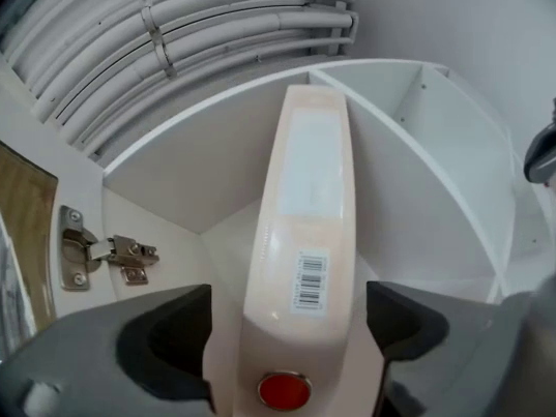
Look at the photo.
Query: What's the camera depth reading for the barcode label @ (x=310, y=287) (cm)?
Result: ~7.7 cm
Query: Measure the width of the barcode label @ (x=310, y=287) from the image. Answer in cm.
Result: ~1.7 cm
